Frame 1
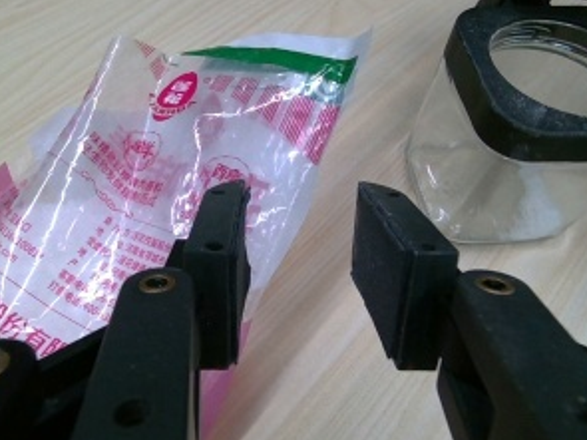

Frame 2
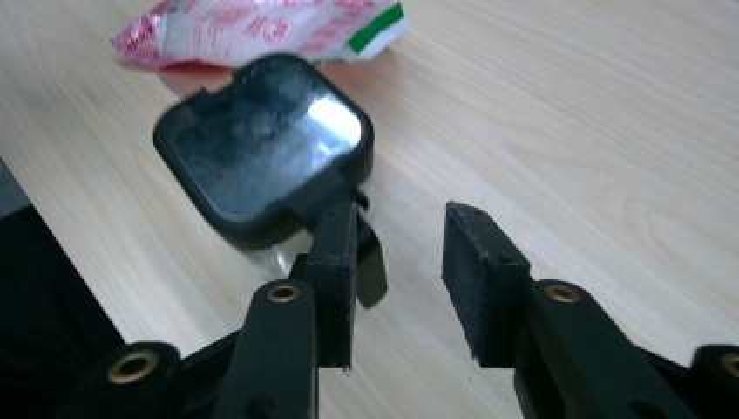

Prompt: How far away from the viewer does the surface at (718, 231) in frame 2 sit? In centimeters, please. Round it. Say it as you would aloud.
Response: Twenty-two centimetres.

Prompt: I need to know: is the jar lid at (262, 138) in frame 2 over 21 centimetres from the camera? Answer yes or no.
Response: No.

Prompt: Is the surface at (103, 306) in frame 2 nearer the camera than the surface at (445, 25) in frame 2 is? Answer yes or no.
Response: Yes.

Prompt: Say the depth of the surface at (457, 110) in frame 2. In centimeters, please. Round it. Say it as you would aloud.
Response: Twenty-six centimetres.

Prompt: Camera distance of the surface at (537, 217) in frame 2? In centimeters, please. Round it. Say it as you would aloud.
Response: Twenty-three centimetres.

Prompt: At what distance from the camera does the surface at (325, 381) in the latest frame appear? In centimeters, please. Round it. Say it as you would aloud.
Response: Nineteen centimetres.

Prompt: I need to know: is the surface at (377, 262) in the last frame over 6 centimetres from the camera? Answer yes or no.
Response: Yes.

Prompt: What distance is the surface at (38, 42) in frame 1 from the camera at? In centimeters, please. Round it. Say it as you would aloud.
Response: Twenty-eight centimetres.

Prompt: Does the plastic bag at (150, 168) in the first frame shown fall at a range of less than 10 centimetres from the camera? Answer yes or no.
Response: No.

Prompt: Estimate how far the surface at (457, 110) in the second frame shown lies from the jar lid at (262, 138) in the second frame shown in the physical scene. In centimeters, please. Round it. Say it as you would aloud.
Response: Sixteen centimetres.

